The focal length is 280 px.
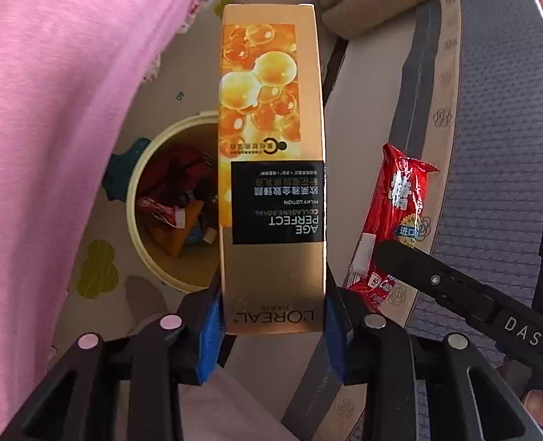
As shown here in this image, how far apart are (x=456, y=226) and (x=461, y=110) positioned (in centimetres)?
19.9

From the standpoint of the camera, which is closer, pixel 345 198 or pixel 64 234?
pixel 64 234

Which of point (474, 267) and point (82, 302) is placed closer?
point (474, 267)

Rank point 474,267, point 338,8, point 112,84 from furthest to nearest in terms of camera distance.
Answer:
point 338,8, point 474,267, point 112,84

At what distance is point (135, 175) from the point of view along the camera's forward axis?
14.25 inches

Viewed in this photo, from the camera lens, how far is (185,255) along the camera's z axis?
0.60 metres

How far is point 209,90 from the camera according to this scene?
667mm

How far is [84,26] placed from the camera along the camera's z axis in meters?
0.12

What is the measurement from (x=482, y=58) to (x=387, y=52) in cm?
33.9

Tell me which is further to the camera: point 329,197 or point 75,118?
point 329,197

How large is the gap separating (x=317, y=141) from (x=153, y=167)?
0.56 meters

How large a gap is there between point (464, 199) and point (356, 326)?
1.158 feet

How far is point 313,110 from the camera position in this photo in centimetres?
9.6

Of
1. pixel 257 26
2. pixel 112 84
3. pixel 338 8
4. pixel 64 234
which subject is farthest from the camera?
pixel 338 8

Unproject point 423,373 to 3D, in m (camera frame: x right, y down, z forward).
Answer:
(0.045, 0.047, 0.067)

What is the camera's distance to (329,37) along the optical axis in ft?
2.70

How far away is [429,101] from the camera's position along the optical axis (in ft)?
1.39

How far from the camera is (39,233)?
0.18 metres

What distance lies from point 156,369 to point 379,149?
582 millimetres

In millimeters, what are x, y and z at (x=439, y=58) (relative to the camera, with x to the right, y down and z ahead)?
(338, -317, 423)

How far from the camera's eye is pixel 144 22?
189 millimetres

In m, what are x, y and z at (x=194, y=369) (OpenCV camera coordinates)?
(-0.021, 0.041, 0.068)

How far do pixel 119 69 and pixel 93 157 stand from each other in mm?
99
